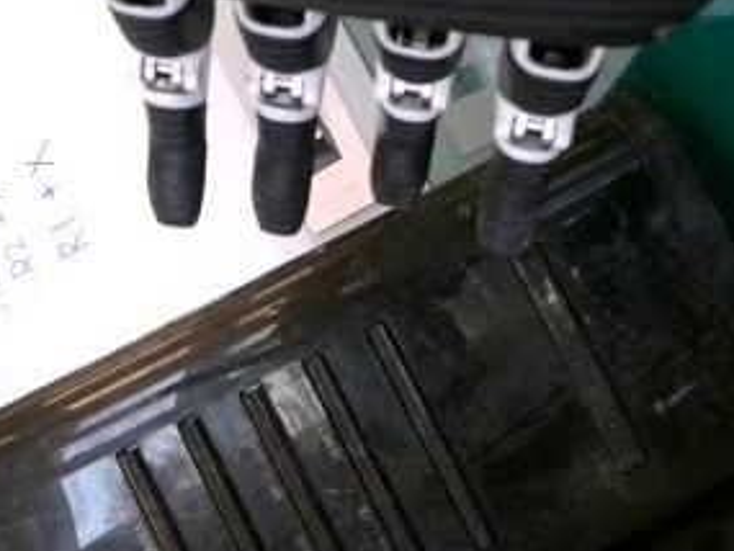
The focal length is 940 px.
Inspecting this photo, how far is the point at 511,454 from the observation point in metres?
0.234

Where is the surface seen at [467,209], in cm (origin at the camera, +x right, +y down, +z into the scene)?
(2.6, -1.7, 24.5)

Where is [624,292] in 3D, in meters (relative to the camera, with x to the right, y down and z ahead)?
(0.067, 0.005, 0.241)

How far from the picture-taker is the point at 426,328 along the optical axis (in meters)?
0.238

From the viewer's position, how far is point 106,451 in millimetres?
229

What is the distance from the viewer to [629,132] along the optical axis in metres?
0.249

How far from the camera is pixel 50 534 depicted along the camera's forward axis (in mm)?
225

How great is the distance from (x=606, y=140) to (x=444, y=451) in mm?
94

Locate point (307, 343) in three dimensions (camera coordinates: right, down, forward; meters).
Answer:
(-0.015, 0.017, 0.236)

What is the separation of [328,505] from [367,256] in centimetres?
6.4

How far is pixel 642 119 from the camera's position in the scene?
25.1 centimetres

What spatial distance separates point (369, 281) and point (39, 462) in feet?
0.314

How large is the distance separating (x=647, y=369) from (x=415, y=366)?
61mm

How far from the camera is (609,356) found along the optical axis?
239 millimetres

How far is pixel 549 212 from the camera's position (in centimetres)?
24.4

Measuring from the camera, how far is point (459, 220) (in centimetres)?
24.4

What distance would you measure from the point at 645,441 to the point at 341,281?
0.291ft

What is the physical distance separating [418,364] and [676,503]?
0.253ft
